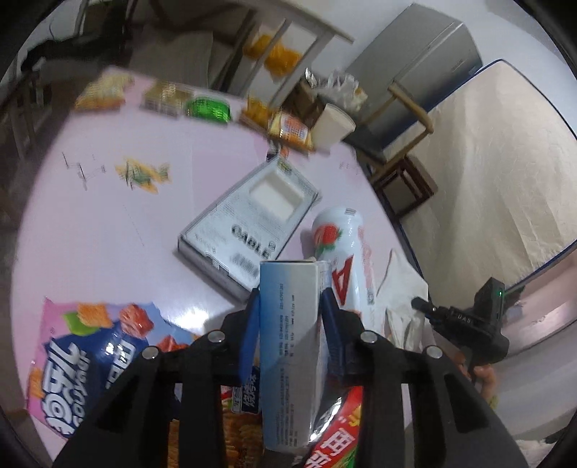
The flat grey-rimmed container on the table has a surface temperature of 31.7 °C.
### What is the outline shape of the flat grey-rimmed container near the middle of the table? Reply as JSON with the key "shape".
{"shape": "rectangle"}

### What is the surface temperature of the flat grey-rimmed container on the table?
31.7 °C

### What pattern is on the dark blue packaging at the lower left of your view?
Light-coloured floral or speckled print

### What's the depth to the spot seen at (289, 346) (centimetres)? Reply in plain English.
It's about 10.1 cm away.

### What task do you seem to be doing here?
You seem to be picking up or moving packaged items on a cluttered table.

### Can you tell how far the point at (406, 172) is from the camera (centimetres)? Reply in plain English.
It's 120.2 cm away.

### Which lies at the greater depth: the point at (250, 180) or the point at (173, 300)? Reply in plain English.
I'd go with the point at (250, 180).

### Determine the distance from the spot seen at (289, 346) to the point at (250, 180). Answer in centimetres. Reply in plain English.
Approximately 18.5 cm.

